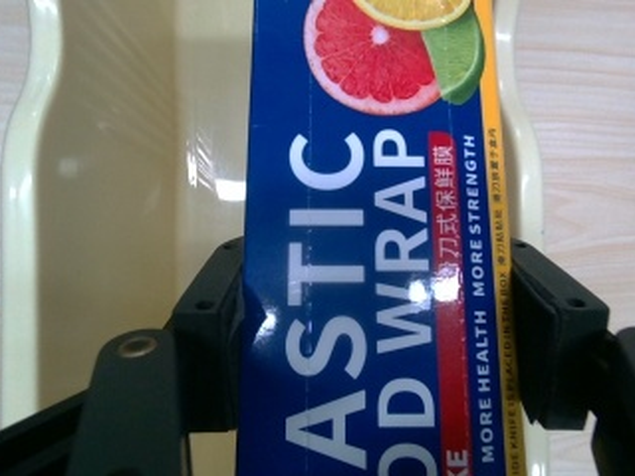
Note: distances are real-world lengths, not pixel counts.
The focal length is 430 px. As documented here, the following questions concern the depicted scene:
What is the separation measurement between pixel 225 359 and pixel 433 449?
42 millimetres

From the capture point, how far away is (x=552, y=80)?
31.0 cm

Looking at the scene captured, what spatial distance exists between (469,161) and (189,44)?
25.0cm

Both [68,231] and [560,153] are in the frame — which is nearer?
[68,231]

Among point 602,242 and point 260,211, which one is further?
point 602,242

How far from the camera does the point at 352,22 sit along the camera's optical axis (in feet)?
0.314

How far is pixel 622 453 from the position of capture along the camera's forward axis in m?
0.063

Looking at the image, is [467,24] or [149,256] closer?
[467,24]

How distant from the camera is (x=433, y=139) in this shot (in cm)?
9.0

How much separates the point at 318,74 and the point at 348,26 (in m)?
0.014

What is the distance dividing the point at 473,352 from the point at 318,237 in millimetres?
37

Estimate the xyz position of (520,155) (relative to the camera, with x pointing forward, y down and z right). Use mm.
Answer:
(146, -28, 70)

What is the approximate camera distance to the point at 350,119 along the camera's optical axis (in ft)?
0.298

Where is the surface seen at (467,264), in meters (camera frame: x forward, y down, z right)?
(0.085, 0.005, 0.030)

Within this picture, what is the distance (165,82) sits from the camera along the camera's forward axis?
10.20 inches

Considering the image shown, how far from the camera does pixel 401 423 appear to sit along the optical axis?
7.9 centimetres

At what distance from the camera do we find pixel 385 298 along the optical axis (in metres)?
0.084
